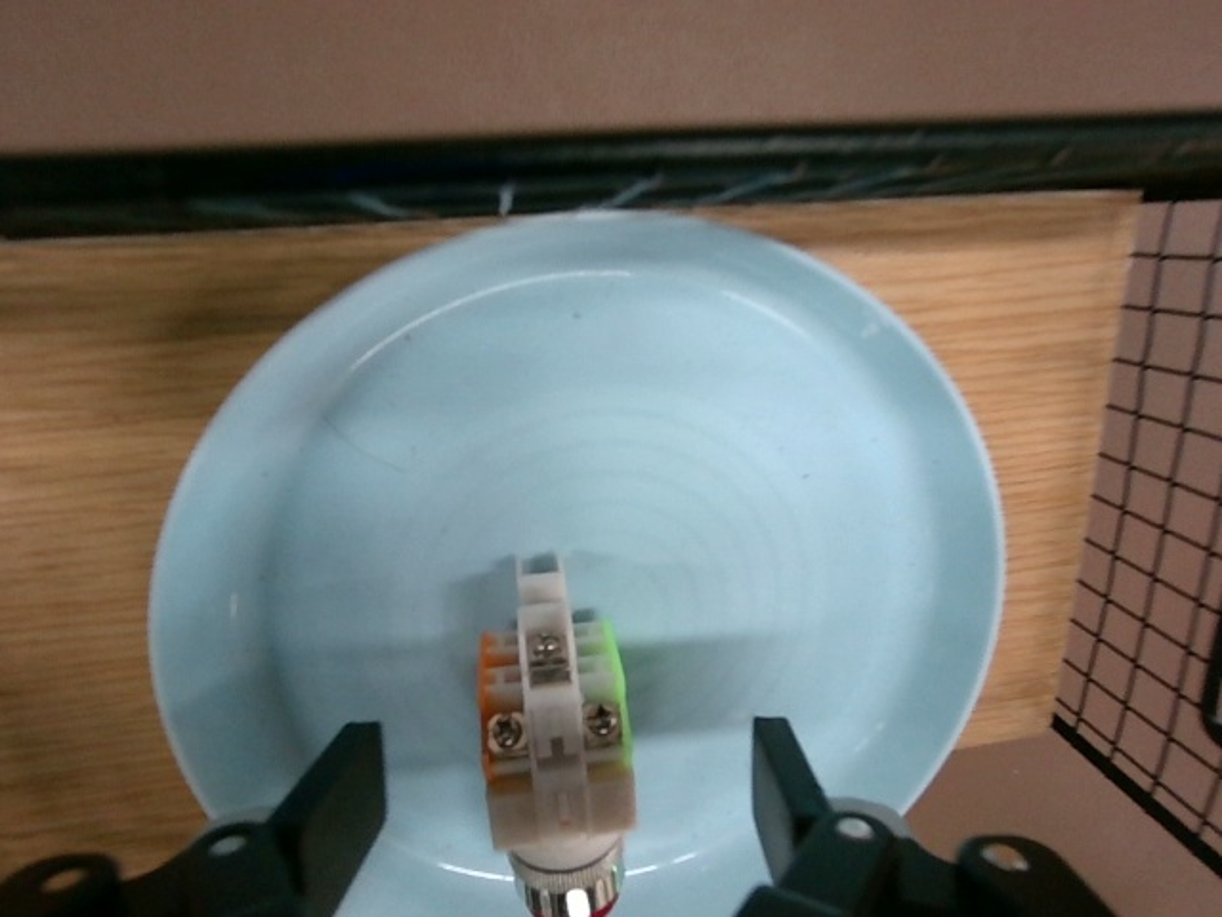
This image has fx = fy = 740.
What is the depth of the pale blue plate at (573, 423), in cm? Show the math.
Physical span ≈ 18.5 cm
Edges: (155, 564), (1003, 564)
Span in pixels = 1003 - 155 = 848 px
Depth = focal length * physical span / span in pixels = 740 * 18.5 / 848 = 16.1 cm
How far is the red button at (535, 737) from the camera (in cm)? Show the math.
Physical span ≈ 2.9 cm
Edges: (482, 741), (631, 731)
Span in pixels = sqrt((631 - 482)^2 + (741 - 731)^2) = 149 px
Depth = focal length * physical span / span in pixels = 740 * 2.9 / 149 = 14.4 cm
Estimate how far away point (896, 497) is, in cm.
18.2
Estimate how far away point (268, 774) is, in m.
0.166
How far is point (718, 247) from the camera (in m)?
0.146
